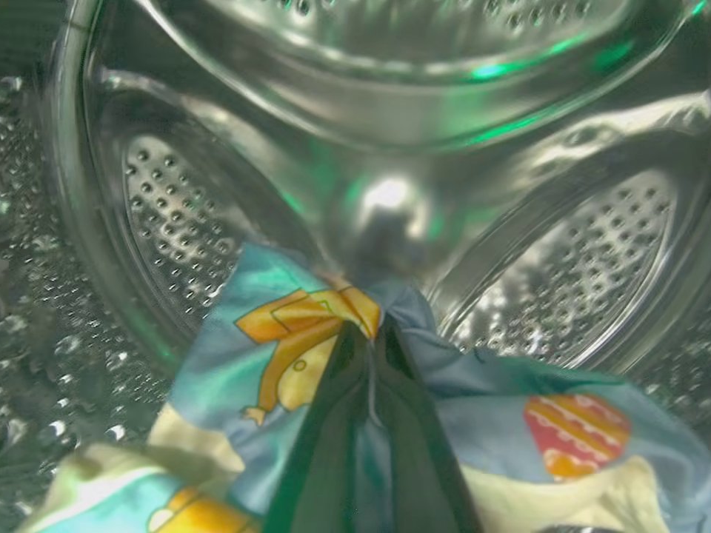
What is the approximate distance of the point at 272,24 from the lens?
8.58 inches

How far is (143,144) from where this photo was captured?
0.256 m

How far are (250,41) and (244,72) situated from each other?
2.0 cm

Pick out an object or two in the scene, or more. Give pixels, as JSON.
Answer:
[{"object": "perforated steel drum", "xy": [556, 244]}, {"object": "clothes", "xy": [246, 347]}]

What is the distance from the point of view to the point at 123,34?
0.222m

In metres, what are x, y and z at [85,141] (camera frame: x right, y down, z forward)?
(-0.182, -0.085, 0.241)

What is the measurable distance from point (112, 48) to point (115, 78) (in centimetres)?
1.8

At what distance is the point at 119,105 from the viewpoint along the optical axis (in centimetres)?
24.4

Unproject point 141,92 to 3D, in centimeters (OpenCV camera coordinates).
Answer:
(-14.6, -11.9, 24.2)

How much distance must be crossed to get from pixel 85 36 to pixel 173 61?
0.052 metres

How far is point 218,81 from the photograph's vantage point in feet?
0.795

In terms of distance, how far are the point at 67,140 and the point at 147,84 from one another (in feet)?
0.213

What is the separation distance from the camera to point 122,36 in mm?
223

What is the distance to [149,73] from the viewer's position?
23.7 cm

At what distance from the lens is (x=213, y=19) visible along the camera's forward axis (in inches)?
8.57
